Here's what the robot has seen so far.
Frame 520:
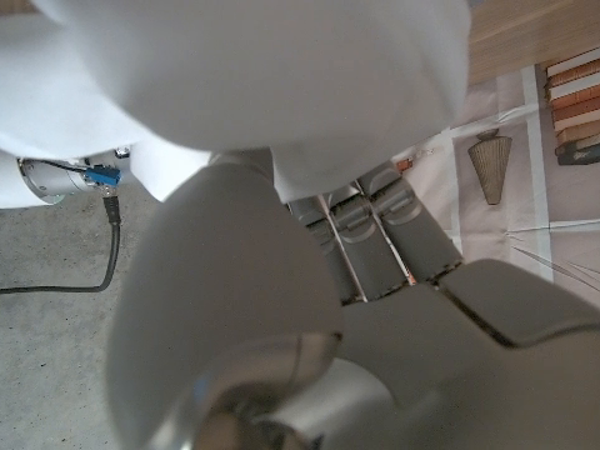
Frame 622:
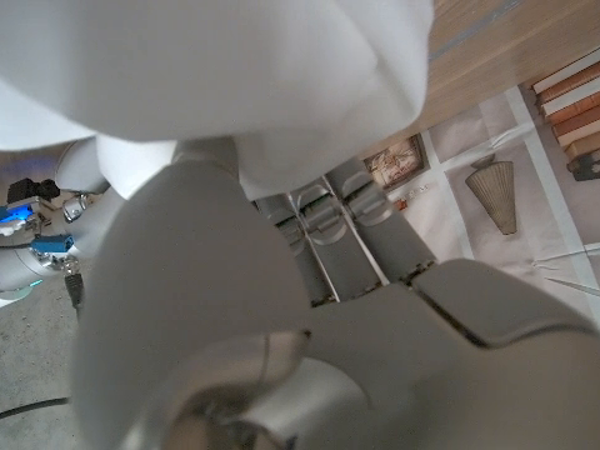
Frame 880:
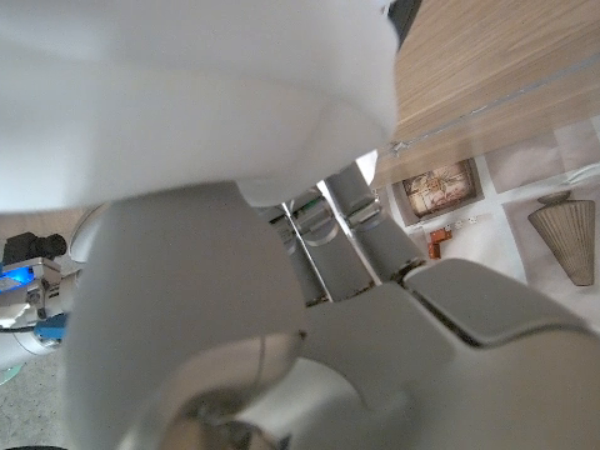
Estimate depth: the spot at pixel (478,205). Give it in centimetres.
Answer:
56.9 cm
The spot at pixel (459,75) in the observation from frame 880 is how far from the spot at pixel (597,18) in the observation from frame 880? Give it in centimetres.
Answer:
7.2 cm
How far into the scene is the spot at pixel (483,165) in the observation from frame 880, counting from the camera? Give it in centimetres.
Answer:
55.7 cm
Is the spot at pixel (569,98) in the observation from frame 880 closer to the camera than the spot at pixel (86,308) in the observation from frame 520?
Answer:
yes
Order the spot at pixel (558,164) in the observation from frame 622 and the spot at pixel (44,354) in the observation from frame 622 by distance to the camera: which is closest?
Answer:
the spot at pixel (558,164) in the observation from frame 622
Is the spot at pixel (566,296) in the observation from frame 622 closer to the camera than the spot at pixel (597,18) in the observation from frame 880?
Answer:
no
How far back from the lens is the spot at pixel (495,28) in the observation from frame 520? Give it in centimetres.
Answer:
38.7 cm
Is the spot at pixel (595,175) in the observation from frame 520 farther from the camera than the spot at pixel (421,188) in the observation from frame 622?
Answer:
no
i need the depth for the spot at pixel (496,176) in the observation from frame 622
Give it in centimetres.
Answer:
53.8 cm
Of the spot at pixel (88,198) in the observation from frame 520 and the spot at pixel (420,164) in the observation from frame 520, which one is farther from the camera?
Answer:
the spot at pixel (88,198) in the observation from frame 520
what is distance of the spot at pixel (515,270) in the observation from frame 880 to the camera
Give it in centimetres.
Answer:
53.8 cm
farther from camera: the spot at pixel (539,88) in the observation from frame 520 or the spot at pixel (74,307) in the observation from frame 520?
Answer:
the spot at pixel (74,307) in the observation from frame 520
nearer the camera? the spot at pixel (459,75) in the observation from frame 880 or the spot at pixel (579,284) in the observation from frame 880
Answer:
the spot at pixel (459,75) in the observation from frame 880
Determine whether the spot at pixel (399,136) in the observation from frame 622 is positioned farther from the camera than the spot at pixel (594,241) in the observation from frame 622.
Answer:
yes
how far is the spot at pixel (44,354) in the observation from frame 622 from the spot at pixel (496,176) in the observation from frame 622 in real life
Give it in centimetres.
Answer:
107.3 cm
